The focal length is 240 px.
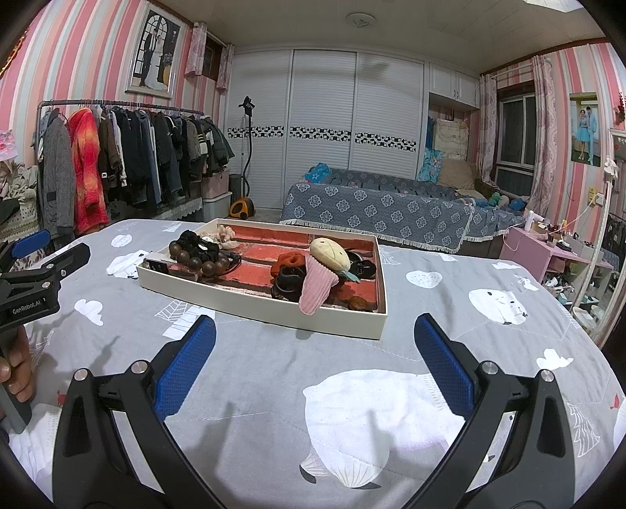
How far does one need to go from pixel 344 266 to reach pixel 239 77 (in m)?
3.893

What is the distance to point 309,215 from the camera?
1536mm

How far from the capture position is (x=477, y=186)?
2825mm

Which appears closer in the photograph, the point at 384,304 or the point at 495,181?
the point at 384,304

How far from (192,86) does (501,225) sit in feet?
11.698

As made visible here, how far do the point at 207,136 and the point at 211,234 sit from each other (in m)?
2.227

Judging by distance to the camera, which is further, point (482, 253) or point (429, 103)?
point (429, 103)

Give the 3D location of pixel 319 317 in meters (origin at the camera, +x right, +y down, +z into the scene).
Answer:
(0.006, 0.069, 0.237)

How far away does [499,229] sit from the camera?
139.8 cm

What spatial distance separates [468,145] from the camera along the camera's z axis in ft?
9.656

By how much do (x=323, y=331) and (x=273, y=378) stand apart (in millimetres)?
78

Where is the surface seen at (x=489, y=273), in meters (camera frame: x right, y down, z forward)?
(0.339, 0.046, 0.372)

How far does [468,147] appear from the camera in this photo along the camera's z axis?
295.8 cm

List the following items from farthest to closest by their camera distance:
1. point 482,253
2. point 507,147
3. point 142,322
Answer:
point 507,147 → point 482,253 → point 142,322

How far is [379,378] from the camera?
18.7cm

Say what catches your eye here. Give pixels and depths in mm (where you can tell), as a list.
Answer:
- small dark case [157, 266]: 286 mm
- brown bead bracelet [200, 260]
- orange scrunchie [288, 260]: 298 mm
- bedspread [352, 392]: 175 mm
- pink plush hair clip [319, 286]: 242 mm

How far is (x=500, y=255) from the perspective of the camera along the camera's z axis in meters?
1.466

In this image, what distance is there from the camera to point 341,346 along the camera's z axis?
0.745 ft
